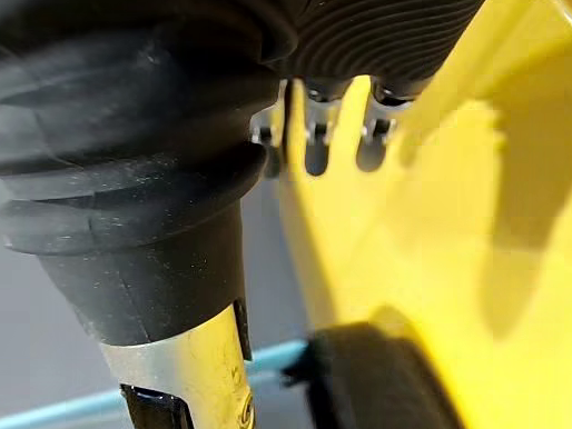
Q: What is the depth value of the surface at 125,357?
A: 3.1 inches
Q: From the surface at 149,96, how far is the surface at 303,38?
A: 1.7 inches
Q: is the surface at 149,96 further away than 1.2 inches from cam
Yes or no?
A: yes
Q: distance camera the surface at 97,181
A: 2.3 inches
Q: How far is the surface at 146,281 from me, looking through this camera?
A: 2.7 inches
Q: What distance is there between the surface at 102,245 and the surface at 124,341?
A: 1.1 inches
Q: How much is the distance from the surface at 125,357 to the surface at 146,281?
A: 0.9 inches
